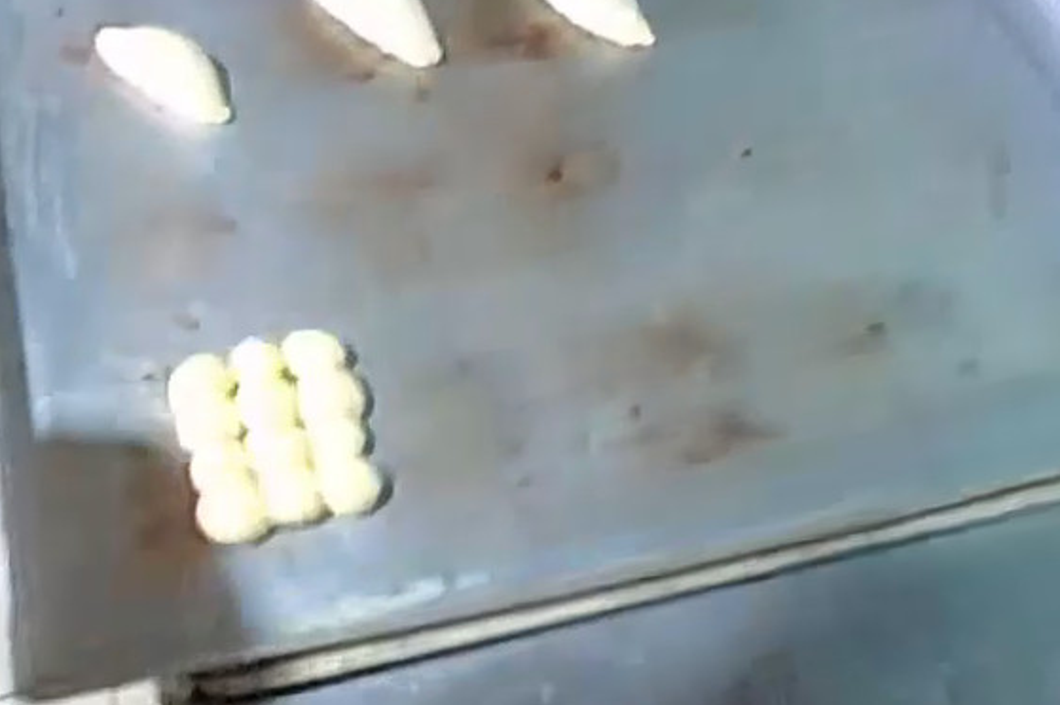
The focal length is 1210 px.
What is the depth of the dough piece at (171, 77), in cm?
69.0
